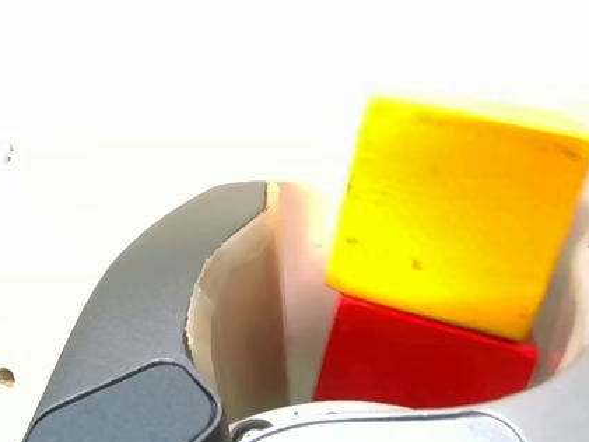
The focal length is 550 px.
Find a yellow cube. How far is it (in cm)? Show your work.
Location: (462, 196)
Edges: (350, 178), (566, 236)
Size in pixels = √((566 − 350)² + (236 − 178)²) = 224 px
Actual size ≈ 4.0 cm
Distance from the camera = focal length × actual size / size in pixels = 550 × 4.0 / 224 = 9.8 cm
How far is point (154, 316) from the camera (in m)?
0.082
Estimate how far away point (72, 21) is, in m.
0.152
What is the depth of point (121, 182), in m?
0.164
